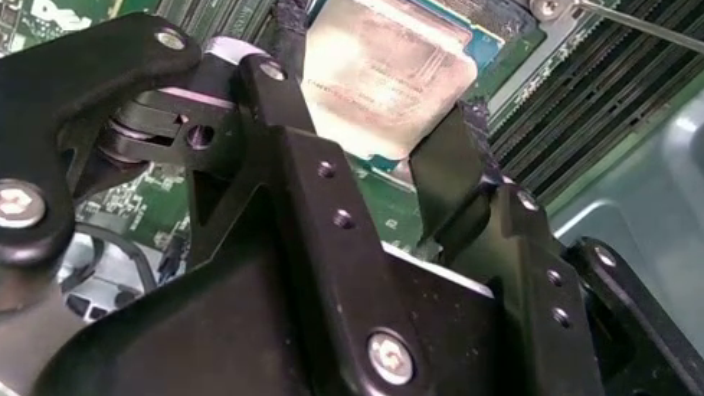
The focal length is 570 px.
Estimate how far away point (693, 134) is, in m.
0.189
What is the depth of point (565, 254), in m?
0.116
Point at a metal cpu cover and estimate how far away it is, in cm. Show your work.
Pixel: (387, 68)
Endpoints: (307, 36), (448, 110)
Size in the image = sqrt((448 - 307)**2 + (110 - 36)**2) = 159 px
Physical size ~ 4.2 cm
Depth = focal length * physical size / size in the image = 570 * 4.2 / 159 = 15.1 cm
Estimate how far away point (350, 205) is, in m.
0.082
